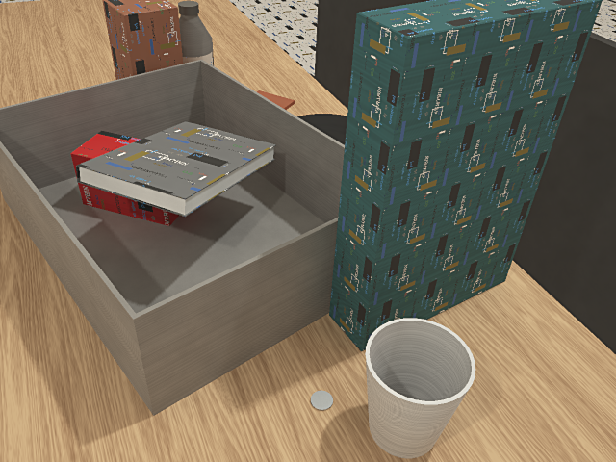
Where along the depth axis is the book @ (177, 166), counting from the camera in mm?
595mm.
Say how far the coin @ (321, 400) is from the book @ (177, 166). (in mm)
277mm.
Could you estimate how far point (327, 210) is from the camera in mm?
697mm.
